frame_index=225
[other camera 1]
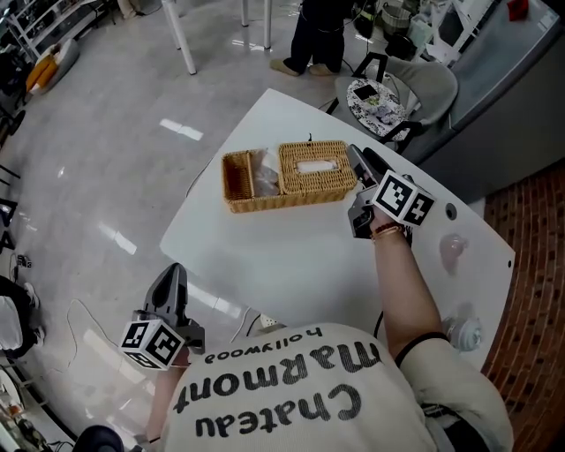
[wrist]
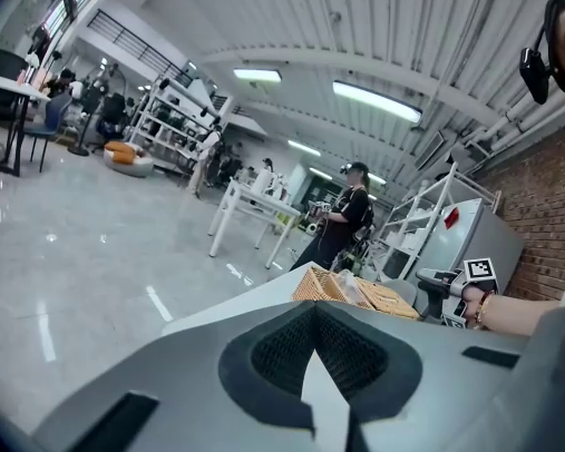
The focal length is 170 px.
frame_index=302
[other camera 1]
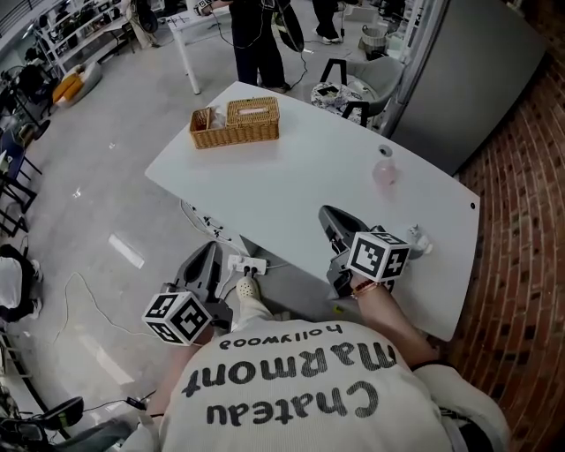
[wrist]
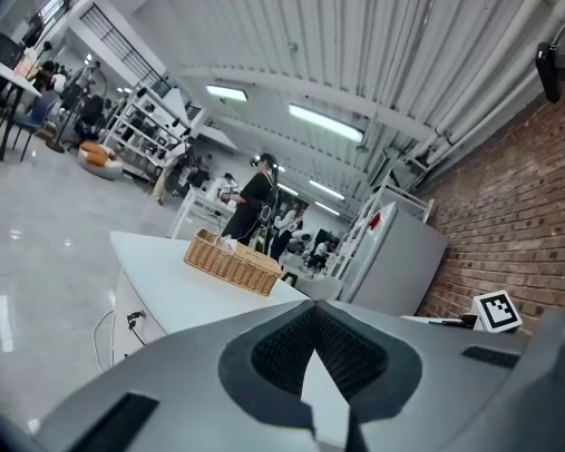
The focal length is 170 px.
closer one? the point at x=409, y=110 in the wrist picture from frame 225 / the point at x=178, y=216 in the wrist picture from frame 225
The point at x=409, y=110 in the wrist picture from frame 225
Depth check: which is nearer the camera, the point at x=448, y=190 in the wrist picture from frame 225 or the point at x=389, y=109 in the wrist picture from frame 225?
The point at x=448, y=190 in the wrist picture from frame 225
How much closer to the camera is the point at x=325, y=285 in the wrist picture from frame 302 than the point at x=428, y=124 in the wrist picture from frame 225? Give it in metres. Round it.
0.3m
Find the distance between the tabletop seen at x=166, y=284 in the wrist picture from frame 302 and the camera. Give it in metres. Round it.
0.4m
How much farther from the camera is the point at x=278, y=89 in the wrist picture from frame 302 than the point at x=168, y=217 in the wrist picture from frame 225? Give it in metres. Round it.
0.5m
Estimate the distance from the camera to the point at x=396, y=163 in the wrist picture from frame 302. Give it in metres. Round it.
2.0m
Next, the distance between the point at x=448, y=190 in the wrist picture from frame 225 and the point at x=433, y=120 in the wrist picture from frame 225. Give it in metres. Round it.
1.5m
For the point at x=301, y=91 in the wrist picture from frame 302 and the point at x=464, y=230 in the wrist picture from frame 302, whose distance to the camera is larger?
The point at x=301, y=91 in the wrist picture from frame 302
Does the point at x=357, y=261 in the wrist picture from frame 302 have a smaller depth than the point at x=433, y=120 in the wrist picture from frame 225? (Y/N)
Y
